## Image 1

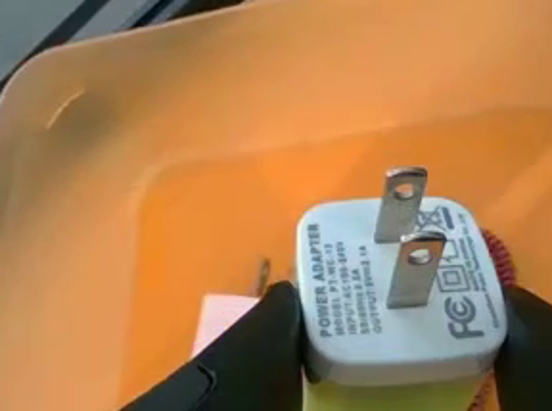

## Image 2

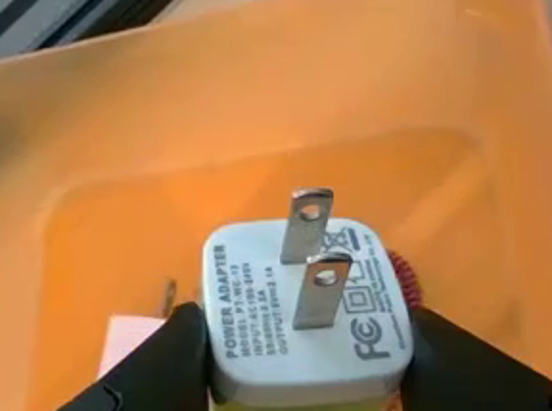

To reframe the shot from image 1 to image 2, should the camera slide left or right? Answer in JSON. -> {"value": "right"}
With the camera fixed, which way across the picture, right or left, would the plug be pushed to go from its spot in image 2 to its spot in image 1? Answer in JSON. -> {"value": "right"}
